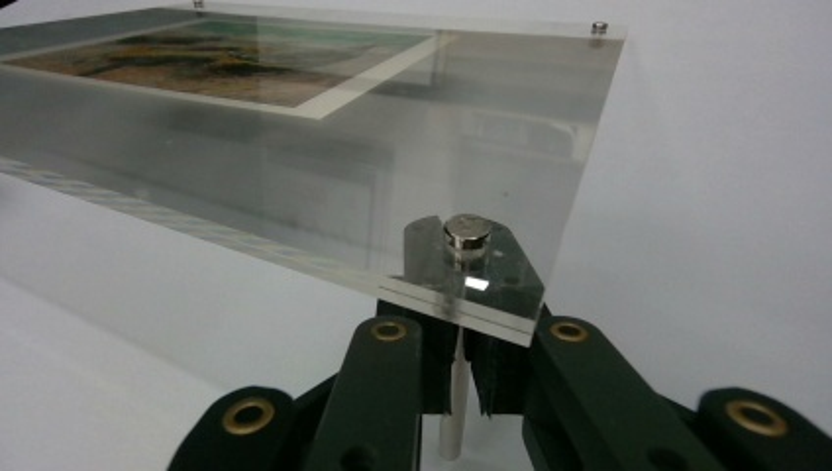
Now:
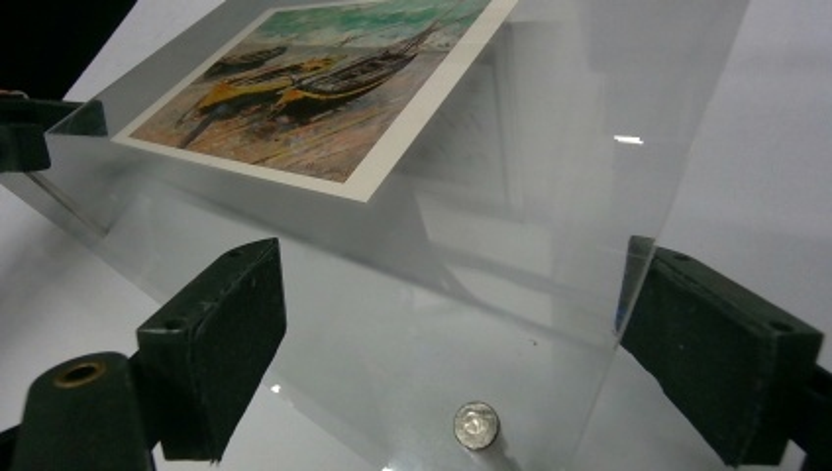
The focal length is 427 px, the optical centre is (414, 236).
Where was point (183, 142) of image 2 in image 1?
[83, 73]
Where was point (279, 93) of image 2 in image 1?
[213, 58]
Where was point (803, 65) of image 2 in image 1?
[646, 126]
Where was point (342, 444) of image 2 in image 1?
hidden
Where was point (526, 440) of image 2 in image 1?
hidden
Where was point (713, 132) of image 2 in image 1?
[593, 158]
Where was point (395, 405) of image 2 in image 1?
[296, 370]
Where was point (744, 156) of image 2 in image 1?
[617, 174]
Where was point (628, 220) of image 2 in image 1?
moved
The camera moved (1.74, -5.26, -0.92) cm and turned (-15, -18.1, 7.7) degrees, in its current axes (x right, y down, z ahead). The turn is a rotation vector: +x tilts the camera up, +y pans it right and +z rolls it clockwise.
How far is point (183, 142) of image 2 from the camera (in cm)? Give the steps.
Match in image 1: (83, 73)
Lens distortion: small
Corrected for the turn = (83, 73) rotated by (15, 18.1, -7.7) degrees = (214, 10)
Parallax in y = 10 - 142 = -132 px
Pixels from centre = 10 - 236 = -226 px
Depth = (focal length * move down - pixels from centre * move ahead) / parallax = (427 * (-5.26) - (-226) * (-0.92)) / (-132) = (-2246.02 - 207.92) / (-132) = -2453.94 / (-132) = 18.6 cm
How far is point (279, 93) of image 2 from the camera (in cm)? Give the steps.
Match in image 1: (213, 58)
Lens distortion: small
Corrected for the turn = (213, 58) rotated by (15, 18.1, -7.7) degrees = (315, -41)
Parallax in y = -41 - 93 = -134 px
Pixels from centre = -41 - 236 = -277 px
Depth = (focal length * move down - pixels from centre * move ahead) / parallax = (427 * (-5.26) - (-277) * (-0.92)) / (-134) = (-2246.02 - 254.84) / (-134) = -2500.86 / (-134) = 18.7 cm
